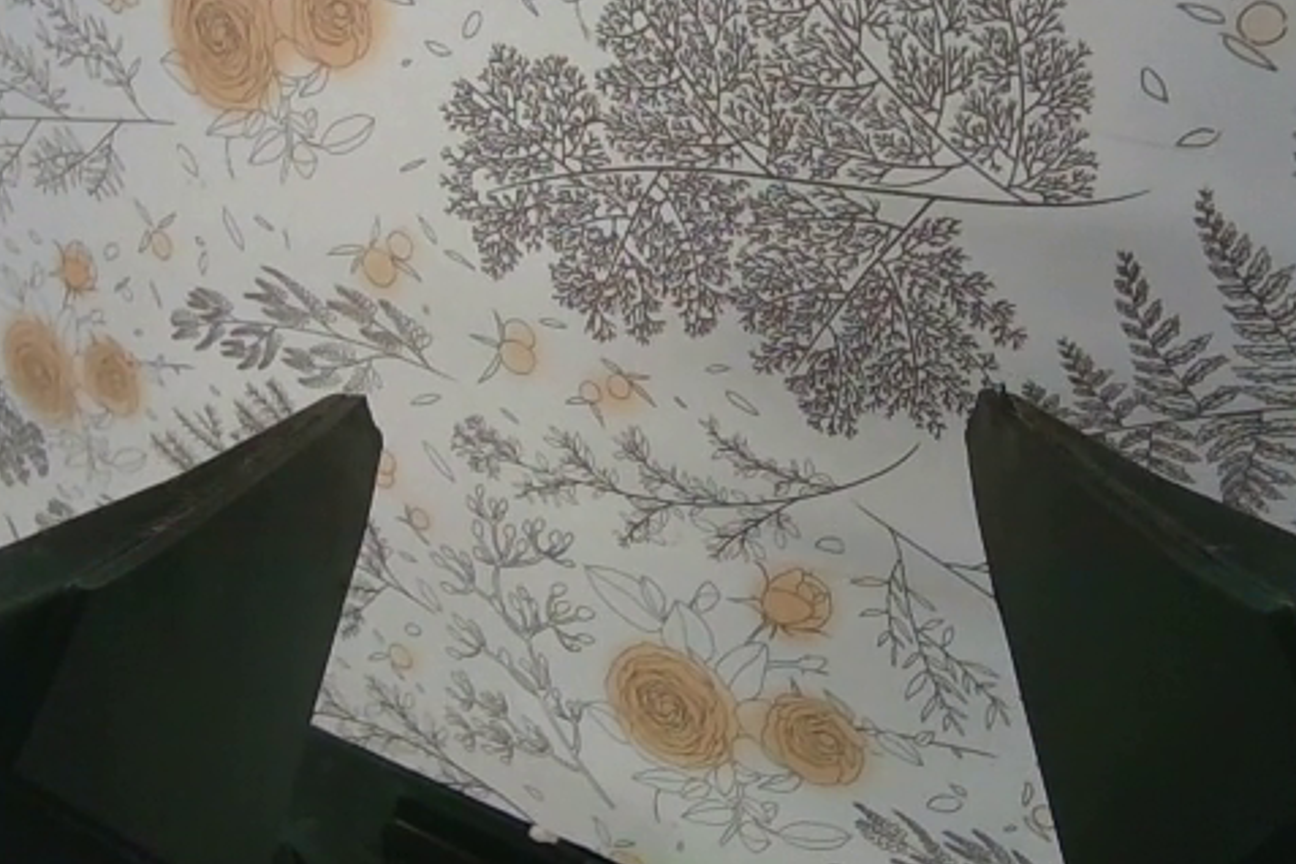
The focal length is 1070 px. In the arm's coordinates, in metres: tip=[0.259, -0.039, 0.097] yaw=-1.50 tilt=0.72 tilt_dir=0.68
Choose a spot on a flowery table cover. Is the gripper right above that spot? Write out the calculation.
Flowery table cover: pixel (658, 50)
Where the gripper would land: (865, 258)
Offset right in the picture ~ -0.048 m
Offset up in the picture ~ 0.041 m
Picture right, in the arm's axes = (cos(yaw), sin(yaw)) = (cos(-1.50), sin(-1.50)) = (0.071, -0.997)
Picture up, in the arm's axes = (-sin(yaw), cos(yaw)) = (0.997, 0.071)
Move = offset right * picture right + offset up * picture up = -0.048 * (0.071, -0.997) + 0.041 * (0.997, 0.071) = (0.037, 0.051) m
Target = tip + move = (0.259, -0.039) + (0.037, 0.051) = (0.296, 0.012) m
Distance to move = sqrt(0.037**2 + 0.051**2) = 0.063 m
Lined up (within 0.02 m)? 0.063 >= 0.02, so no
